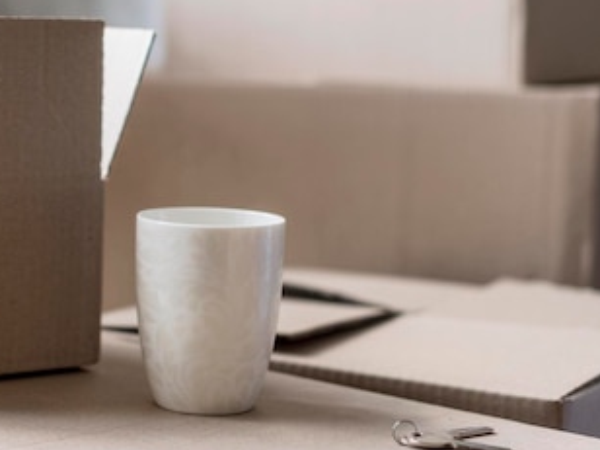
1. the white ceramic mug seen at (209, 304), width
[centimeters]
About 7 centimeters.
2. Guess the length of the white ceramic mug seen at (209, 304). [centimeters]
About 11 centimeters.
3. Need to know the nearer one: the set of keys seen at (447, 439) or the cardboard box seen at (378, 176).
The set of keys.
